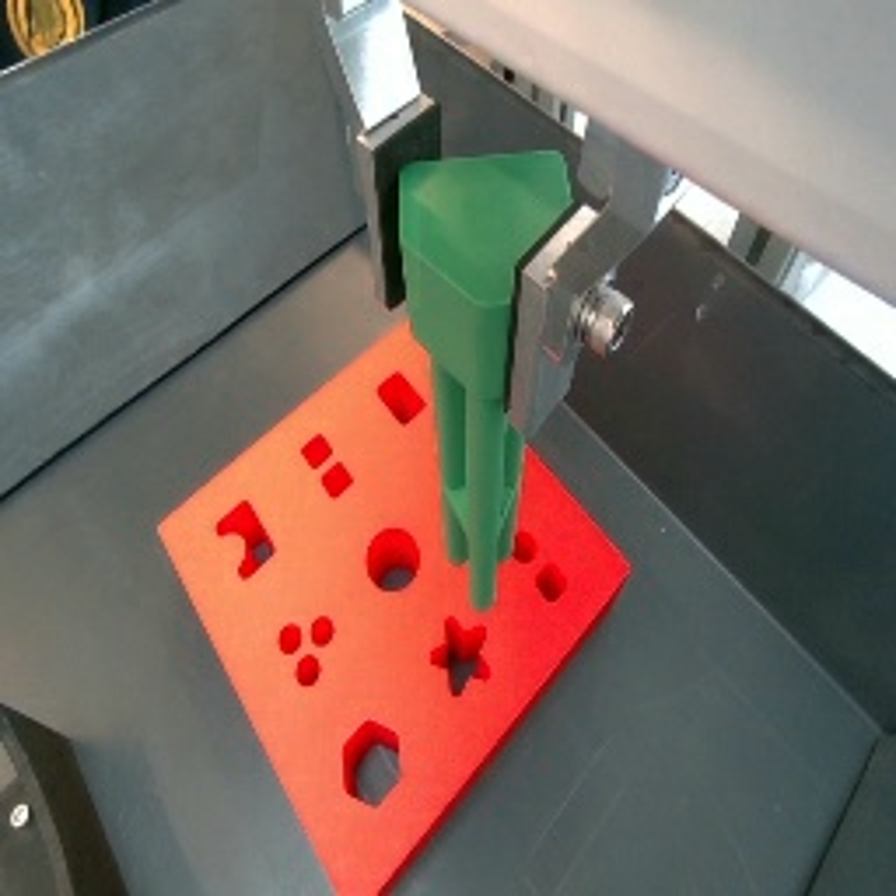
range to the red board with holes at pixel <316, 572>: 35.6 centimetres.
